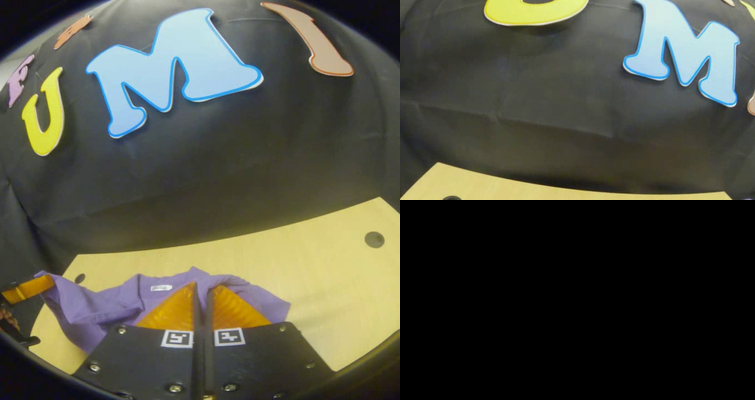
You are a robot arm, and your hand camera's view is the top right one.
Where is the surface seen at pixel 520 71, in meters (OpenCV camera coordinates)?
(-0.125, -0.077, 0.376)

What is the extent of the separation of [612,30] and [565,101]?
22.0 cm

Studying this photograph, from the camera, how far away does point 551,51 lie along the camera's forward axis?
1.209 feet

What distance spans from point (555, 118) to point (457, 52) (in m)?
0.332

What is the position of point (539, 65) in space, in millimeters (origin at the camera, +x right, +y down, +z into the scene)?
(-83, -91, 374)

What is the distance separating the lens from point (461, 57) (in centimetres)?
36.2

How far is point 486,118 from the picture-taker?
15.56 inches

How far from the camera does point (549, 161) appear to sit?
42.1 cm

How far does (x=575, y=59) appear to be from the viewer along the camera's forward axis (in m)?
0.373

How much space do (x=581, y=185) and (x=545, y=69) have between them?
367 millimetres

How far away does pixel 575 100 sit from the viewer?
15.40 inches

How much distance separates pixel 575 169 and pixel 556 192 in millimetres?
90

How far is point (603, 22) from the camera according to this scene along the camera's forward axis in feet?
1.170

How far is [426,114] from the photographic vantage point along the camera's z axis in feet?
1.272

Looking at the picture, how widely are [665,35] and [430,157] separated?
2.736 feet

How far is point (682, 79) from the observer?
38.1cm

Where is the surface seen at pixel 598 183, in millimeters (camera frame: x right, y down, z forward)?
(65, 270, 437)

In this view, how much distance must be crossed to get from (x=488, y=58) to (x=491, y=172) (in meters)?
0.365
